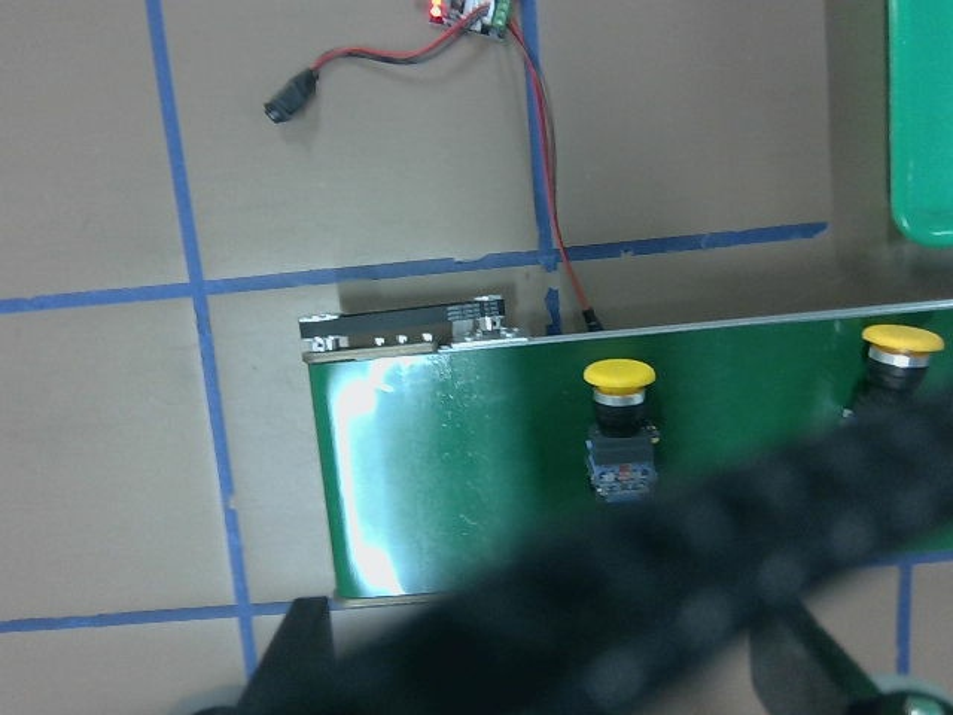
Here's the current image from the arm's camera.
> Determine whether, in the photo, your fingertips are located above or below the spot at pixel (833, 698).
Above
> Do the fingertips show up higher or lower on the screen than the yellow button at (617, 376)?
Lower
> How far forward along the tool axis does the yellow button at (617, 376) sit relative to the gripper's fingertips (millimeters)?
Approx. 230 mm
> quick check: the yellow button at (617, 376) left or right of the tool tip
Right
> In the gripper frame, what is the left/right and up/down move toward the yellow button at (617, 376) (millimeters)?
Right 62 mm, then up 23 mm
